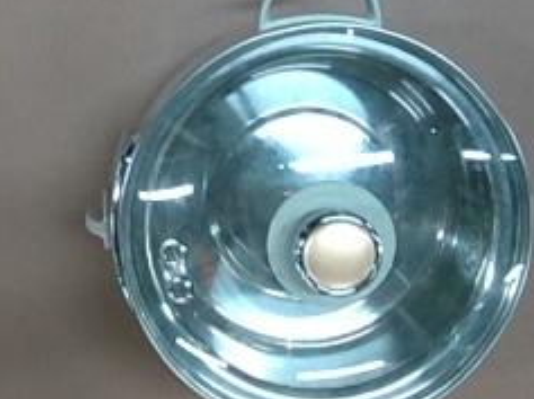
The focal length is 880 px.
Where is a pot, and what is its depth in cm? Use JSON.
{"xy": [314, 226], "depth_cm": 46.9}
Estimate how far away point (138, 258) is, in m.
0.526
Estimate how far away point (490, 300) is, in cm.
53.4
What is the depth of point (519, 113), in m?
0.631
